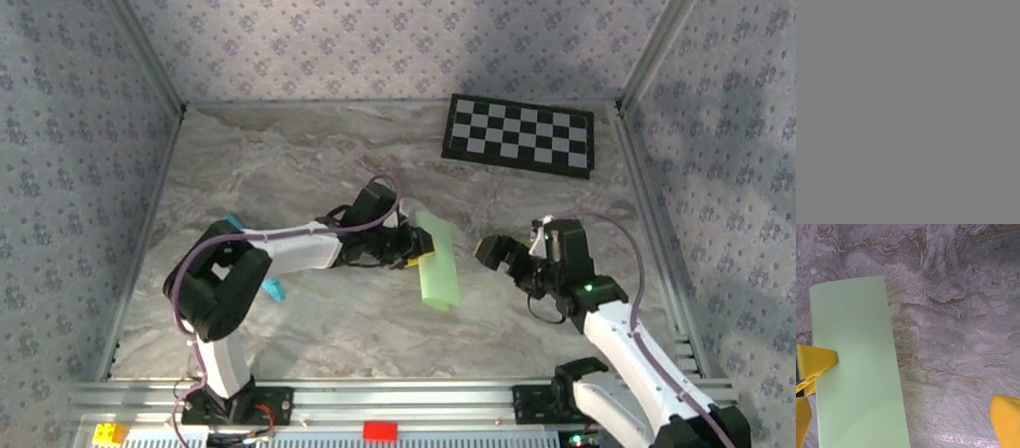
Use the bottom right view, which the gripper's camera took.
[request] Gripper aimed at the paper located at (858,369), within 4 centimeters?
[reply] no
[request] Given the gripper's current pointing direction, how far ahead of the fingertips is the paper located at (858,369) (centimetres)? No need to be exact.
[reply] Estimated 9 centimeters.
